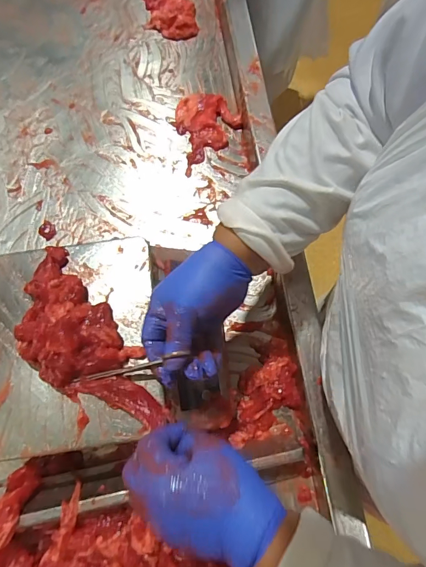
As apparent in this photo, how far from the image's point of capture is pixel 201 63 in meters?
0.672

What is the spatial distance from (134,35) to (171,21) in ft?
0.232

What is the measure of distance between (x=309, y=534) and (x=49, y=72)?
781mm

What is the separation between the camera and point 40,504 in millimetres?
443

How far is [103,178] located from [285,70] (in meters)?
0.926

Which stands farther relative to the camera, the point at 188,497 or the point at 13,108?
the point at 13,108

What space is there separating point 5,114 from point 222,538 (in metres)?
0.711

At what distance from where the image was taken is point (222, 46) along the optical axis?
679 millimetres

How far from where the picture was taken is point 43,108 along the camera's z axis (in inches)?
26.04

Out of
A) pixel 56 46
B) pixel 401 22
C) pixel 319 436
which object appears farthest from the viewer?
pixel 56 46

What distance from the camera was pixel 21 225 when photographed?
1.964 feet

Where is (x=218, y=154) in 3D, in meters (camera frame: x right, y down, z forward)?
(0.010, -0.212, 0.623)

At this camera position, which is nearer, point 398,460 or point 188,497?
point 398,460

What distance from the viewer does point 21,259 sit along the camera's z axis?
0.451m

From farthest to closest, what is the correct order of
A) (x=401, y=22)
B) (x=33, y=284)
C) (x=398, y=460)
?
(x=33, y=284) > (x=401, y=22) > (x=398, y=460)

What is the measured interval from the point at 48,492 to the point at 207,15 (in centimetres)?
81.1

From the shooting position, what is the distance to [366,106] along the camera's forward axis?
33.4 centimetres

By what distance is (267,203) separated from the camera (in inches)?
14.07

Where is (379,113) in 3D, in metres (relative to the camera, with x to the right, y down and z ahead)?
(0.142, -0.145, 0.323)

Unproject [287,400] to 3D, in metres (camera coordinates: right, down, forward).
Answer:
(0.099, 0.156, 0.502)

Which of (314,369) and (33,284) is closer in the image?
(33,284)

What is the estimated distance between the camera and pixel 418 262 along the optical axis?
20.4cm

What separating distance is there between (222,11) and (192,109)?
0.697 feet
